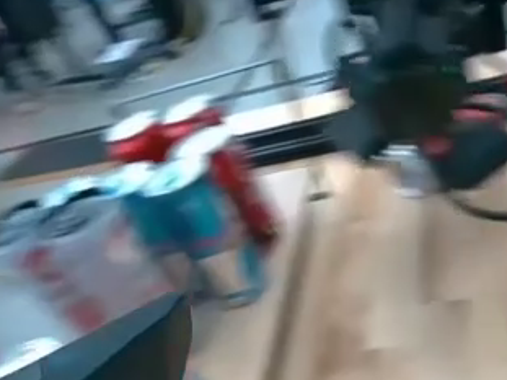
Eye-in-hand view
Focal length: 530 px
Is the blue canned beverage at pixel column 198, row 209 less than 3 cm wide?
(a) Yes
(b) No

b

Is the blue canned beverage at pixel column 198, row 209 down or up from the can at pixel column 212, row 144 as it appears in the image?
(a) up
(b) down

b

